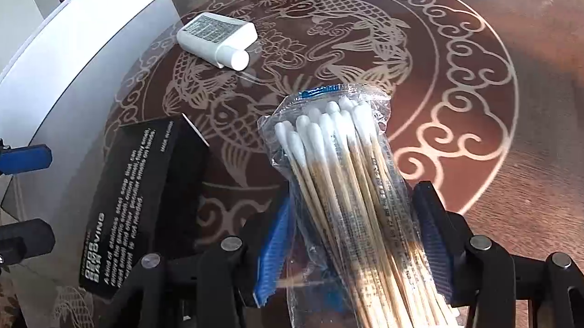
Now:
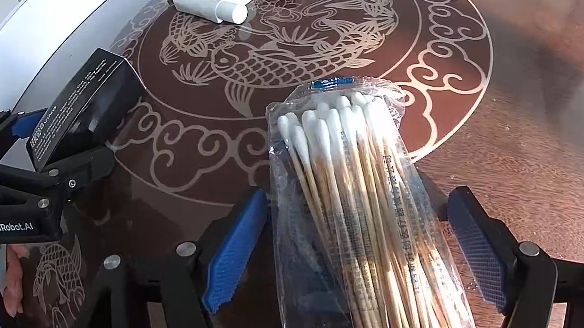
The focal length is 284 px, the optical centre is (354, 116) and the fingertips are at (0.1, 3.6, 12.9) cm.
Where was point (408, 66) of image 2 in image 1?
[419, 125]
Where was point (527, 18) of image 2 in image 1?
[556, 46]
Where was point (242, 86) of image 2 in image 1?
[239, 149]
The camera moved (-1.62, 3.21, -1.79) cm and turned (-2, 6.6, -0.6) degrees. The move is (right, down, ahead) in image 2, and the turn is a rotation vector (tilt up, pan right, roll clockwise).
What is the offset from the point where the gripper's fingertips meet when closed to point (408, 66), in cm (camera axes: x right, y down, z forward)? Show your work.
In image 1: (419, 125)
Lens distortion: small
With the camera's turn undone = (419, 125) rotated by (2, -6.6, 0.6) degrees = (385, 115)
Shift in y = 115 - 66 = 49 px
Pixels from centre = 115 - 116 = -1 px
Depth = (focal length · move down - pixels from centre · move ahead) / shift = (284 · 3.21 - (-1) · (-1.79)) / 49 = (911.64 - 1.79) / 49 = 909.85 / 49 = 18.6 cm
Right of the camera ≈ 3.7 cm
Down from the camera ≈ -3.4 cm
From the fingertips = (right, down, depth) - fingertips = (3.7, -3.4, 18.6) - (0.1, 3.6, 12.9) = (3.6, -7.0, 5.7) cm
Between the fingers? no
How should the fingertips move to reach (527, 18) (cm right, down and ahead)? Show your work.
In image 1: (556, 46)
Lens distortion: too large to triangulate
Depth ≈ 22.2 cm
Right of the camera ≈ 16.5 cm
Down from the camera ≈ -9.3 cm
From the fingertips = (right, down, depth) - fingertips = (16.5, -9.3, 22.2) - (0.1, 3.6, 12.9) = (16.4, -12.9, 9.3) cm
Between the fingers? no
